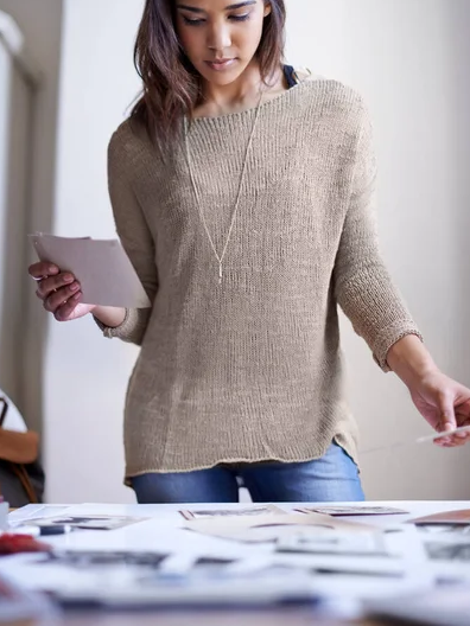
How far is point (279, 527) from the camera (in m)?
0.746
